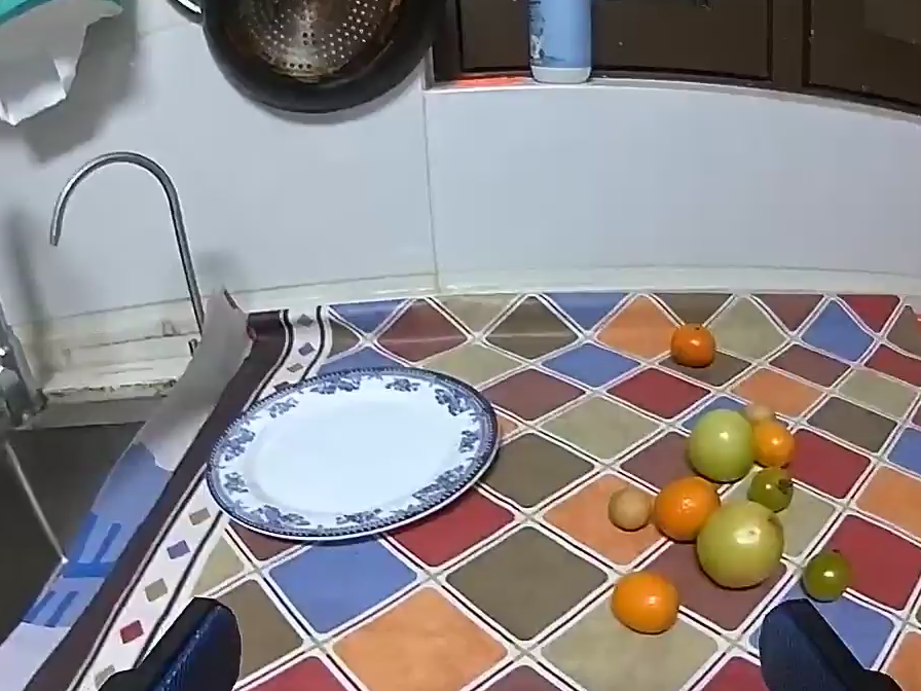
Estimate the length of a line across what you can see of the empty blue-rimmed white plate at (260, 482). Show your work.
Real size ~ 21.9 cm
Edges: (208, 482), (496, 421)
Size in pixels = sqrt((496 - 208)**2 + (482 - 421)**2) = 294 px
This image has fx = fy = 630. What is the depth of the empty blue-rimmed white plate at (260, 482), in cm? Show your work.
Distance from the camera = focal length * real size / size in pixels = 630 * 21.9 / 294 = 46.9 cm
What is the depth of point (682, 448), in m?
0.456
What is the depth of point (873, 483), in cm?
40.5
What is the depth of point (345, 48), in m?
0.468
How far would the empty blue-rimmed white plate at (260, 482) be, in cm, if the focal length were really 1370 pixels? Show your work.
Distance from the camera = focal length * real size / size in pixels = 1370 * 21.9 / 294 = 102.1 cm
